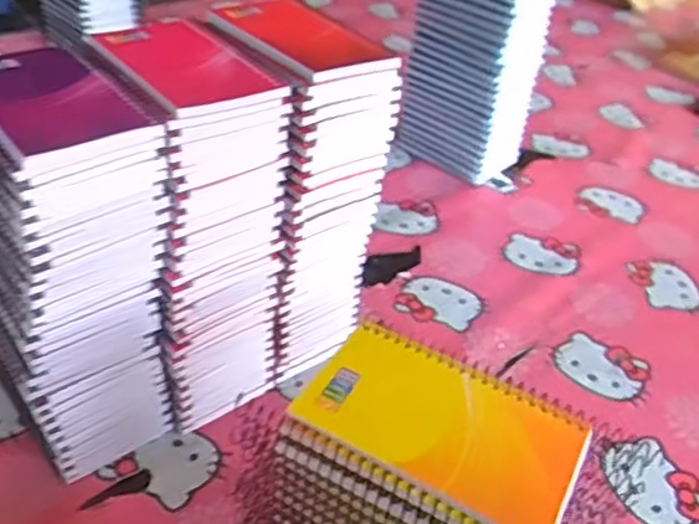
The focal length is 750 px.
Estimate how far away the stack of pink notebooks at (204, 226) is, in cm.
57.2
